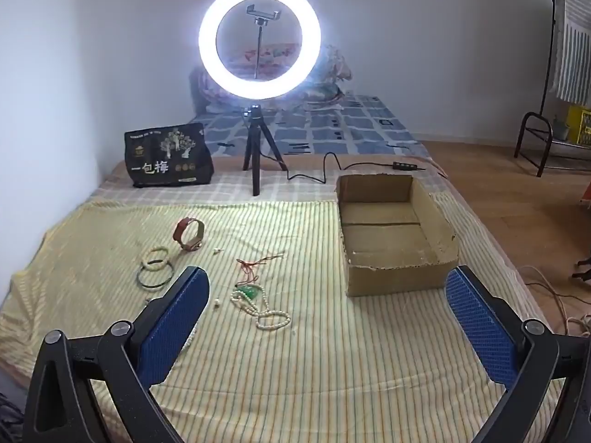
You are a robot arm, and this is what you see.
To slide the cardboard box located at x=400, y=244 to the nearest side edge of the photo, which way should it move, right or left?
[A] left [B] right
[B] right
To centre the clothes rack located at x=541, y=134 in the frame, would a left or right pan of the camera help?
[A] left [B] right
[B] right
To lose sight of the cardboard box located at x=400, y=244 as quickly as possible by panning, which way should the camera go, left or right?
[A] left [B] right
[A] left
